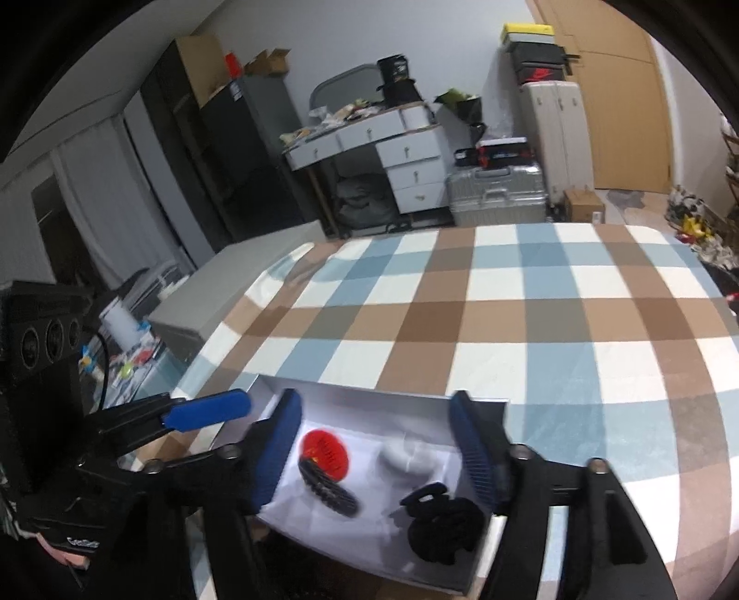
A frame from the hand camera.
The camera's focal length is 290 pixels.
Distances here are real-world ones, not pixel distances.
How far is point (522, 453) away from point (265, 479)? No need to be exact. ~8cm.
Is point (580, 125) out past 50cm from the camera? Yes.
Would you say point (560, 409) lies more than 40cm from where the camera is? No.
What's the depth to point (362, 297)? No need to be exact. ~37cm.
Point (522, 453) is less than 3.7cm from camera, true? No.
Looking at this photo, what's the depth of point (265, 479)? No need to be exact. ~7cm.
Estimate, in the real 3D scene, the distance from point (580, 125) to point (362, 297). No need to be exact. ~142cm.
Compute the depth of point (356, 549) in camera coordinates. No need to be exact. ~14cm.
